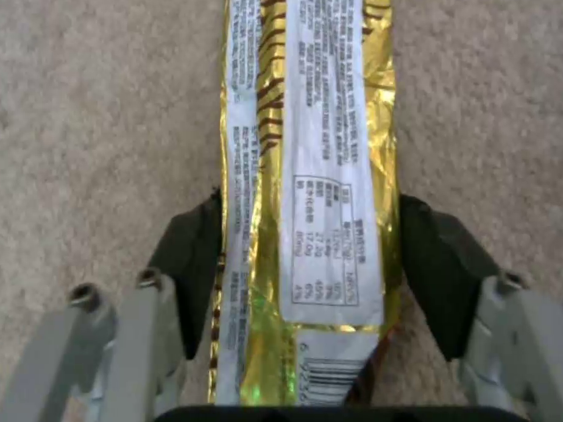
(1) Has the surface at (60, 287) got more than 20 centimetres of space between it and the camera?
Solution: No
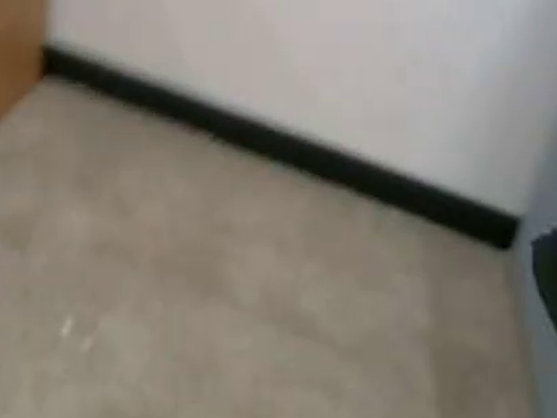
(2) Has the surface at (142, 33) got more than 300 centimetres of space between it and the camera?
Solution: No
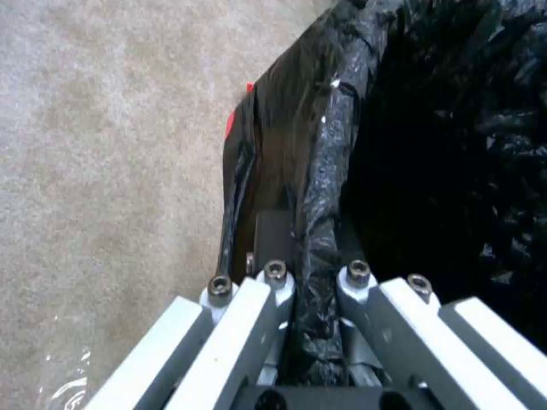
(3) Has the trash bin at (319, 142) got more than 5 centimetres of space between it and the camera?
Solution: Yes
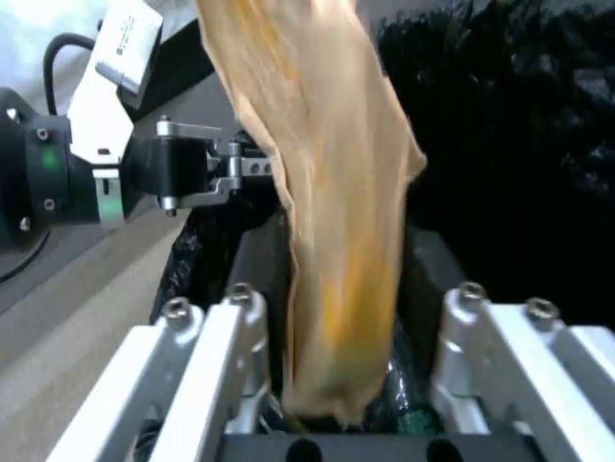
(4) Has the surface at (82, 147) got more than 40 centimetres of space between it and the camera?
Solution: No
